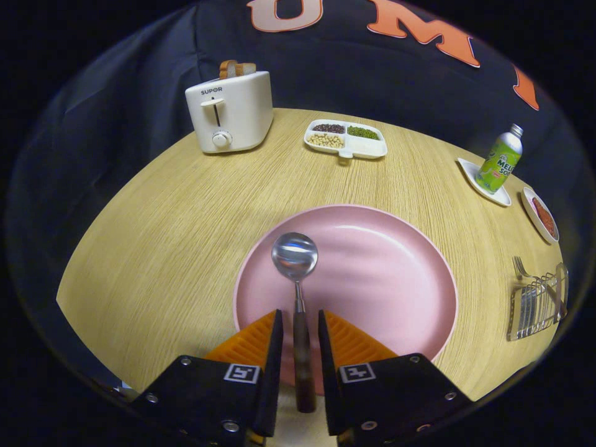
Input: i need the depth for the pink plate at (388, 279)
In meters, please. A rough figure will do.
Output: 0.18 meters
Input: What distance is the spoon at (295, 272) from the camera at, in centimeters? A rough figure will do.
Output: 18 centimeters
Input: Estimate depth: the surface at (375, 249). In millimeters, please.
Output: 200 millimeters
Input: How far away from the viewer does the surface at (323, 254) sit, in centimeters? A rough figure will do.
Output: 20 centimeters
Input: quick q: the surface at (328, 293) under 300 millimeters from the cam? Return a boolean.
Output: True
